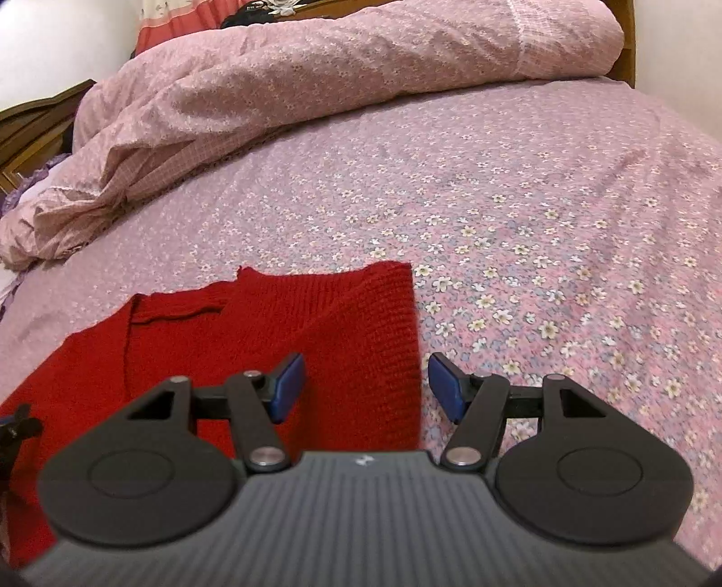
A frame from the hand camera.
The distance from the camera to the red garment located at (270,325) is 20.9 centimetres.
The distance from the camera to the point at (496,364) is 16.4 centimetres.
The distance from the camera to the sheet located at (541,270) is 19.6 centimetres.
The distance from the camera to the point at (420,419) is 13.6 centimetres.
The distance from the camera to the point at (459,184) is 29.0 centimetres.
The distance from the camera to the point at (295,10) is 154.6 centimetres.
